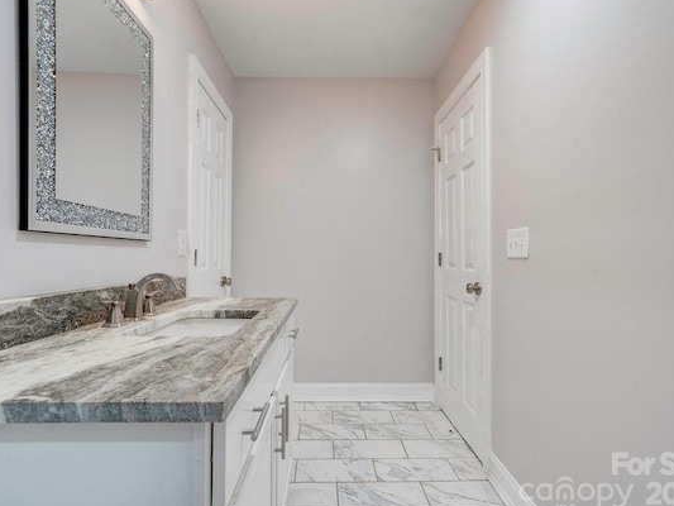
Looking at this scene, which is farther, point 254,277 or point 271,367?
point 254,277

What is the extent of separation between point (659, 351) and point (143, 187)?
5.37ft

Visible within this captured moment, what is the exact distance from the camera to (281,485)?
1.32 metres

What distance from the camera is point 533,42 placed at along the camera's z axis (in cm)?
151

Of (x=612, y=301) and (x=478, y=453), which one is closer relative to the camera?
(x=612, y=301)

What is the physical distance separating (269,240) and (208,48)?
1.28 metres

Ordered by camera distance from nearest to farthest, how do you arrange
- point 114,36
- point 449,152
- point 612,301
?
point 612,301
point 114,36
point 449,152

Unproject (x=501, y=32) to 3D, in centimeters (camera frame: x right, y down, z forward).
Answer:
(75, -101, 178)

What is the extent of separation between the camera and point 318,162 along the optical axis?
290cm

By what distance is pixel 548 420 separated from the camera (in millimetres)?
1370

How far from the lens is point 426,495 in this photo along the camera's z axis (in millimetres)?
1721

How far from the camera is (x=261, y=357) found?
76 cm

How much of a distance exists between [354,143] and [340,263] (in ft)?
2.95

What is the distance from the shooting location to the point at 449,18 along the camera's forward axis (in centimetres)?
219

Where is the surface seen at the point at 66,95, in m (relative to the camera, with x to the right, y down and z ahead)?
(-0.70, -0.41, 1.01)

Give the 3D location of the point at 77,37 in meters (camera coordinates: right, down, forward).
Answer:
(-0.71, -0.59, 1.07)

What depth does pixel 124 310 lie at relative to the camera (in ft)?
3.86

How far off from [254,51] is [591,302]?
238 centimetres

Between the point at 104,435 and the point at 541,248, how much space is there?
1421mm

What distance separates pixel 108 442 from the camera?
1.69 ft

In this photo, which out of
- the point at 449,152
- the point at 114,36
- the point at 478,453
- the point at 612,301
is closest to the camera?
the point at 612,301

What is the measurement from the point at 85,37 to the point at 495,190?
1.66 metres
